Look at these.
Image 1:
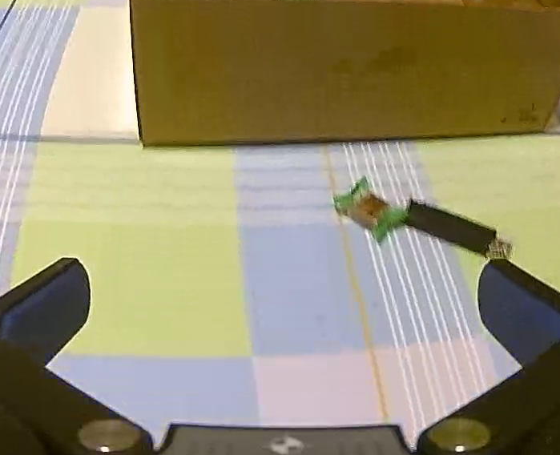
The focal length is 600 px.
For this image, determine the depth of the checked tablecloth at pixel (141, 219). About 0.389 meters.
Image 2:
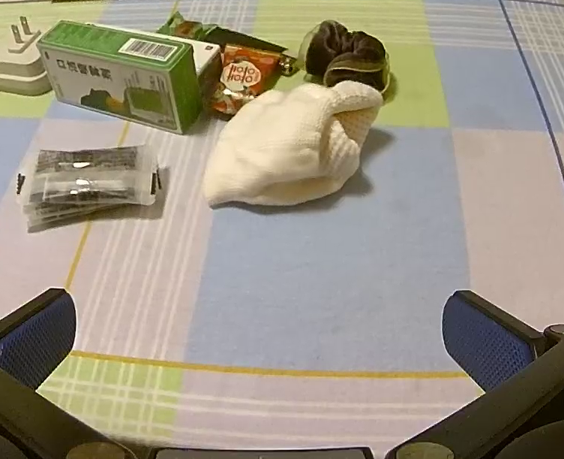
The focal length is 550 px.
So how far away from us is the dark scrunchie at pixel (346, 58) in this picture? About 0.359 meters.
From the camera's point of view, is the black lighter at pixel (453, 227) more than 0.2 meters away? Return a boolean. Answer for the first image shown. True
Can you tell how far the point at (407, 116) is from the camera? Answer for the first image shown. About 0.434 meters.
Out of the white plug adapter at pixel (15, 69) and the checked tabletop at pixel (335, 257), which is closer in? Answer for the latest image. The checked tabletop.
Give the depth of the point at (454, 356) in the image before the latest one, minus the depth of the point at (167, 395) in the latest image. 0.086 meters.
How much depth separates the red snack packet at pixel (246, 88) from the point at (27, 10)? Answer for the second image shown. About 0.106 meters.
